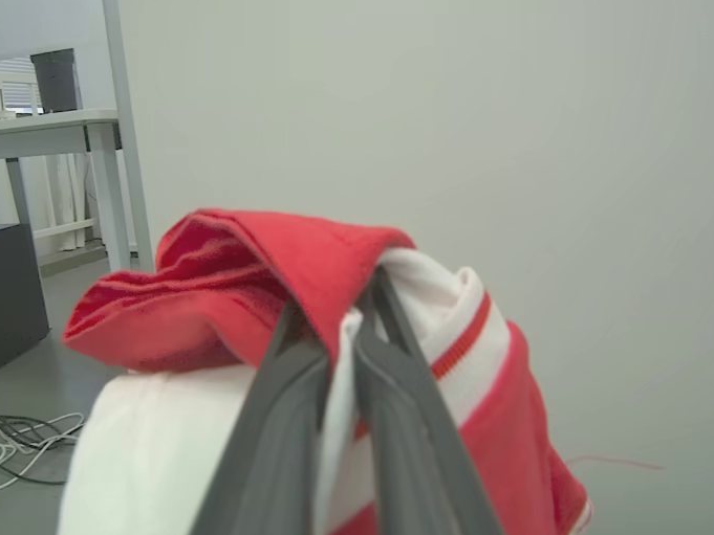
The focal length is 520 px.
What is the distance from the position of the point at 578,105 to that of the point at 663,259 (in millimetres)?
194

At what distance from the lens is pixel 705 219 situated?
539mm

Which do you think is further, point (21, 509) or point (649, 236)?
point (21, 509)

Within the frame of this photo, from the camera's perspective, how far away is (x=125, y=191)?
89.7cm

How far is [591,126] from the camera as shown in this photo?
1.806 feet

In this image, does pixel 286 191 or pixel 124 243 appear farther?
pixel 124 243

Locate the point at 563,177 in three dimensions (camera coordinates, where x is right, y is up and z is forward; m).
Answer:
(0.232, 0.102, 0.573)

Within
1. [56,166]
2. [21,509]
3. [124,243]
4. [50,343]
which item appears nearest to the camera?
[124,243]

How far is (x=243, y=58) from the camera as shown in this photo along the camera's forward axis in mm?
659

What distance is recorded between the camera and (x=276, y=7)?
0.628 m

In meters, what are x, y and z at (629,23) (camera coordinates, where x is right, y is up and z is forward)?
(0.283, 0.254, 0.515)

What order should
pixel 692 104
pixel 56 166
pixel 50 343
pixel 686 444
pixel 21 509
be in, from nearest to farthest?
pixel 692 104 < pixel 686 444 < pixel 21 509 < pixel 50 343 < pixel 56 166

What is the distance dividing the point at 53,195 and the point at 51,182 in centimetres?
8.0

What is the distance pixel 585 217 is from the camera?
0.576m

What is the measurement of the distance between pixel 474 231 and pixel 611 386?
246 mm

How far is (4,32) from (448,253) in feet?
3.854

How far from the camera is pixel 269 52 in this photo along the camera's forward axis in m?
0.646

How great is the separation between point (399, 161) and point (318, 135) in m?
0.113

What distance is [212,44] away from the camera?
0.668 metres

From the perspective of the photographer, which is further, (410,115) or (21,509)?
(21,509)

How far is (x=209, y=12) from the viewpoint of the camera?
65.8 cm

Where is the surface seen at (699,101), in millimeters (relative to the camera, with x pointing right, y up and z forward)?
(353, 171, 513)

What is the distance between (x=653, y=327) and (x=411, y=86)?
1.291 feet
